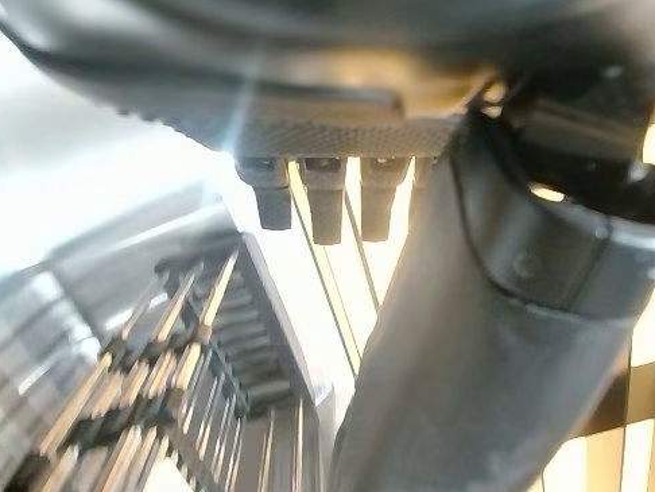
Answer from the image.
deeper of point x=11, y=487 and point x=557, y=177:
point x=11, y=487
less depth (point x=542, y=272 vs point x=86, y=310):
point x=542, y=272
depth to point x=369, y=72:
5 centimeters
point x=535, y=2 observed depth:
4 centimeters
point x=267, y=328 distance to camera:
44 centimeters
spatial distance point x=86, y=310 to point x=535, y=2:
50 centimeters
